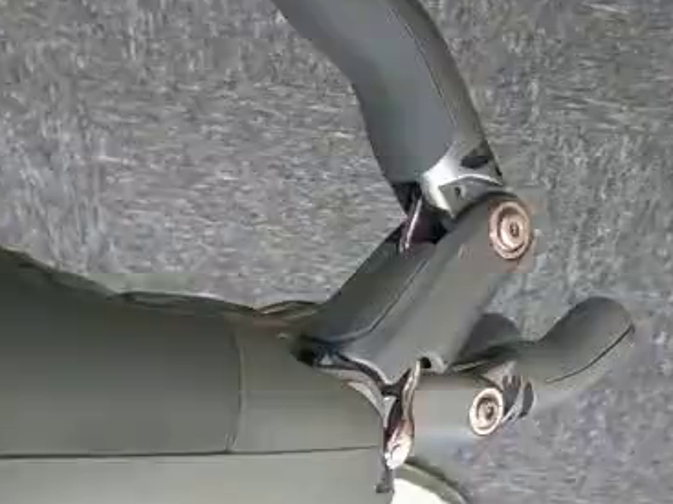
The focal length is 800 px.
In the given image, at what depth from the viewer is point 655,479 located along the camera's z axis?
3.400 ft

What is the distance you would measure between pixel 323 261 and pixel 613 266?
1.142 ft

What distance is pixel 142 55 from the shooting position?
0.899 metres

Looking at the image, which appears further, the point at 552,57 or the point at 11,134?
the point at 11,134

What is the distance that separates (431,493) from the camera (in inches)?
44.45

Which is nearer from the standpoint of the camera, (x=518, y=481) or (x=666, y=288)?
(x=666, y=288)

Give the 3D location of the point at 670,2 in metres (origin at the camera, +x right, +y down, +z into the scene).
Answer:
(0.313, -0.236, 0.699)

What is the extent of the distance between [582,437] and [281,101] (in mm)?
584

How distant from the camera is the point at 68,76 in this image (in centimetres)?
93.9

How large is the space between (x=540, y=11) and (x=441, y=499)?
2.316 ft

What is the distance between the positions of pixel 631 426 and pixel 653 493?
13.3 cm

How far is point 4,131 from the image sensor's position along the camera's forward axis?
1.006 metres

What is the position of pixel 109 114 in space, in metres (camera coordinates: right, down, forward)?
(-0.253, -0.158, 0.954)

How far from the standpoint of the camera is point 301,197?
37.19 inches

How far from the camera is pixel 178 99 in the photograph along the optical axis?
0.916 meters

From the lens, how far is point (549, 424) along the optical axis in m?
1.035

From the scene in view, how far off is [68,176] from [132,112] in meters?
0.137

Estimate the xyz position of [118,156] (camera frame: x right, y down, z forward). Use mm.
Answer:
(-250, -113, 984)

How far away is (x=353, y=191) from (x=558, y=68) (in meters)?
0.278

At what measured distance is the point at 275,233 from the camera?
3.229ft
